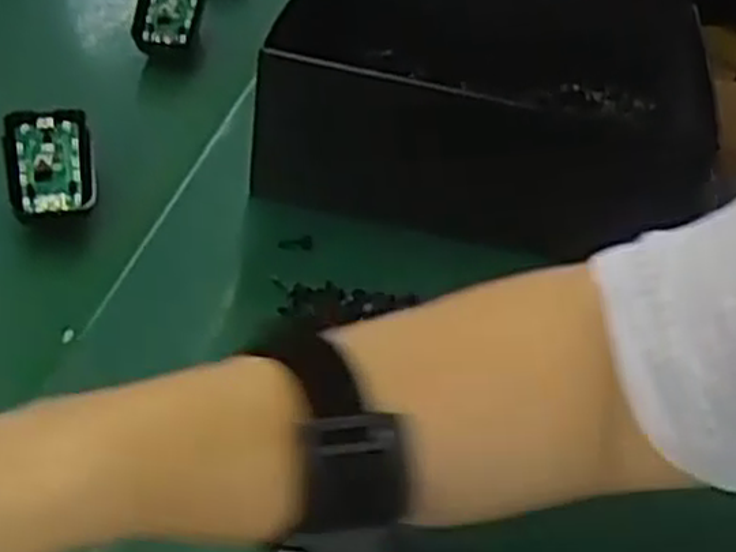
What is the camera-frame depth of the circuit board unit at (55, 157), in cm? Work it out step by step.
Edges: (50, 110), (50, 216)
Real size across the line of sight: about 5.5 cm
Size in the image = 216 - 110 = 106 px
Focal length: about 990 px
Distance from the camera = focal length * real size / size in the image = 990 * 5.5 / 106 = 51.4 cm
